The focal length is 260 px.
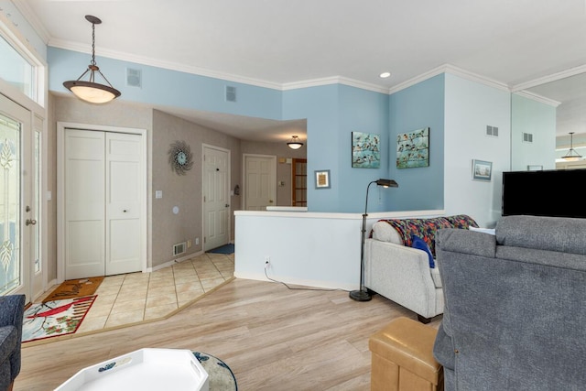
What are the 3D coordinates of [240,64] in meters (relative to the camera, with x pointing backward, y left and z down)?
(-3.74, 0.75, -1.86)

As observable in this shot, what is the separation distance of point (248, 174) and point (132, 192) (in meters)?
2.96

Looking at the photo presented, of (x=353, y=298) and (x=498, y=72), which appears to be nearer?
(x=353, y=298)

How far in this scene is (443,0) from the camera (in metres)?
2.44

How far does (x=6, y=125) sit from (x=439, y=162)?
4958mm

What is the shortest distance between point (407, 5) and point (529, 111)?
3.30 metres

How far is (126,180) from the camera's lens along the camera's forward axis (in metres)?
3.87

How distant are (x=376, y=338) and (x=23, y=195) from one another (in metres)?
3.58

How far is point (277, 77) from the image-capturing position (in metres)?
4.14

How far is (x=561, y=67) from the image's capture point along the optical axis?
12.2 ft

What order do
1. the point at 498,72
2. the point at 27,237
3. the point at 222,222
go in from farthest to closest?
the point at 222,222 → the point at 498,72 → the point at 27,237

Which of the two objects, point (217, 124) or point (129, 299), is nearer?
point (129, 299)

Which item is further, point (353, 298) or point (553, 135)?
point (553, 135)

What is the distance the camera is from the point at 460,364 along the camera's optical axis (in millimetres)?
1025

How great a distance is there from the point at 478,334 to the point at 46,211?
4.33 metres

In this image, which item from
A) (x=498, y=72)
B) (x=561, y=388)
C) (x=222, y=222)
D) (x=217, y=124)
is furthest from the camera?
(x=222, y=222)

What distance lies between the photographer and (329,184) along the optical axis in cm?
424

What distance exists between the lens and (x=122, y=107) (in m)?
3.75

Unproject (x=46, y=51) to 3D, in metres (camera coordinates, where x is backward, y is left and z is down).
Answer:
(-3.15, 2.96, -1.72)

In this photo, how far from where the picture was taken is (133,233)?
3.94m

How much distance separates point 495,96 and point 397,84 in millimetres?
1512

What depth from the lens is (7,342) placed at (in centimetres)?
131

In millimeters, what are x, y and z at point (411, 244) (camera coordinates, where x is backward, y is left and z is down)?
(-2863, -1291, 538)
